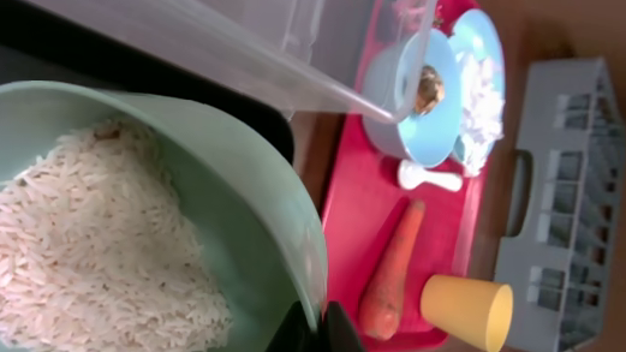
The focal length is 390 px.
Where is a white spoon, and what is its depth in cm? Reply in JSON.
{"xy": [413, 174], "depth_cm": 39.5}
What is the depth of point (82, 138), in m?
0.13
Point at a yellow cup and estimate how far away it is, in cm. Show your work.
Position in the image: (467, 305)
Edge pixels: (427, 283), (510, 325)
Apparent size = √((510 - 427)² + (325 - 283)²) = 93 px
Physical size ≈ 9.8 cm
Depth = focal length × physical size / apparent size = 390 × 9.8 / 93 = 41.1 cm
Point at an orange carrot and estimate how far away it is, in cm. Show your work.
Position in the image: (382, 300)
Edge pixels: (374, 337), (401, 217)
Apparent size = √((401 - 374)² + (337 - 217)²) = 123 px
Physical size ≈ 12.0 cm
Depth = focal length × physical size / apparent size = 390 × 12.0 / 123 = 38.0 cm
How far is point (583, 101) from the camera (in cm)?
61.1
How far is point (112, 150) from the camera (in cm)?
12.9
